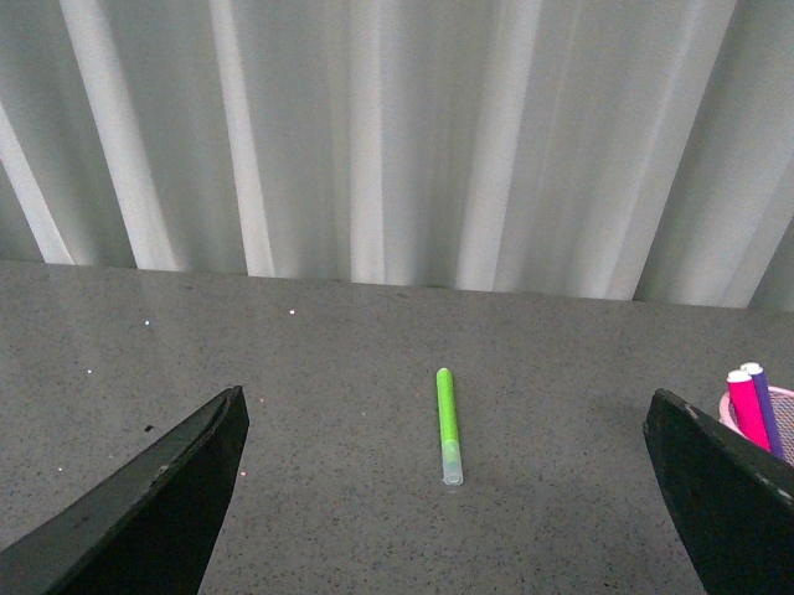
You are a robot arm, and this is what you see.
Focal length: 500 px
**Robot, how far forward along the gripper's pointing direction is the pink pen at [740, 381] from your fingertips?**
0.180 meters.

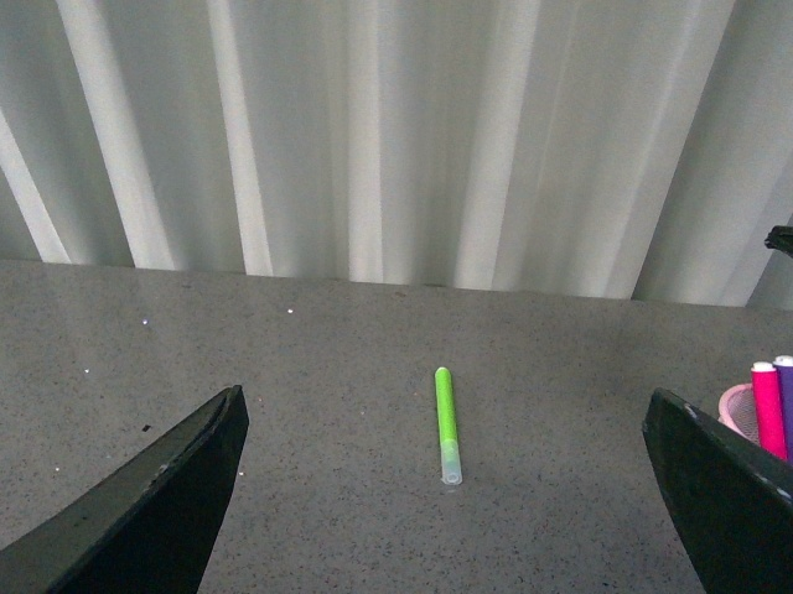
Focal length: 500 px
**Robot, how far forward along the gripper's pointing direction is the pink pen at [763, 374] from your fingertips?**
0.167 meters.

